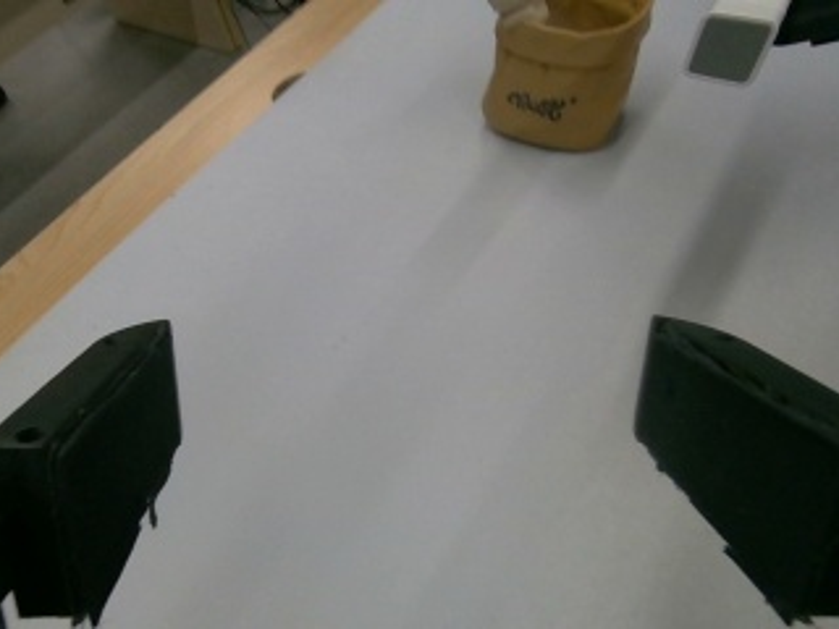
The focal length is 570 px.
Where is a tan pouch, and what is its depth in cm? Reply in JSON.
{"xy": [567, 40], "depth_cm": 28.1}
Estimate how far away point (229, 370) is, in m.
0.302
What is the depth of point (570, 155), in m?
0.336
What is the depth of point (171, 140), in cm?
45.5
